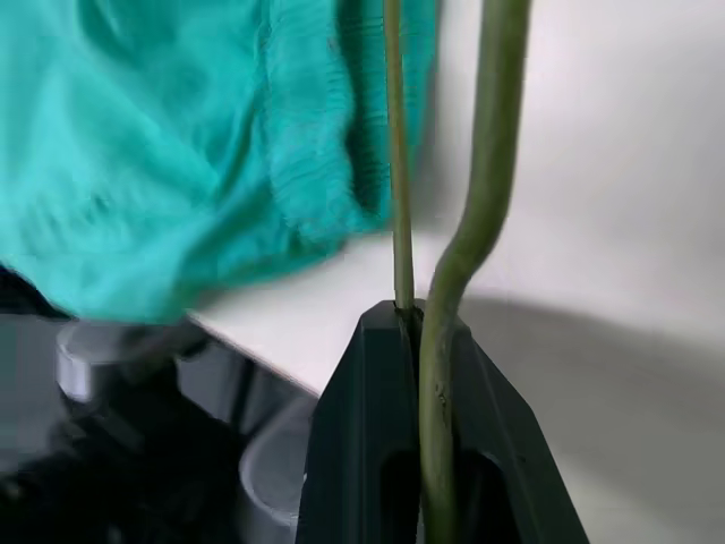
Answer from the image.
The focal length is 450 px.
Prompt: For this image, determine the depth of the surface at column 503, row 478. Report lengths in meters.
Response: 0.056 m

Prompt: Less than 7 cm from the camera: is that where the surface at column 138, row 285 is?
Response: no

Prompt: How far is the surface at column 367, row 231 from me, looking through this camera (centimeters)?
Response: 11.3 cm

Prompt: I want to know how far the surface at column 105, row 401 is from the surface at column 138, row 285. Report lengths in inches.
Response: 11.2 in

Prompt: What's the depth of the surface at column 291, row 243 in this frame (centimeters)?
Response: 12.2 cm

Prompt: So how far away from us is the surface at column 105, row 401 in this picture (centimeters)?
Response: 36.5 cm

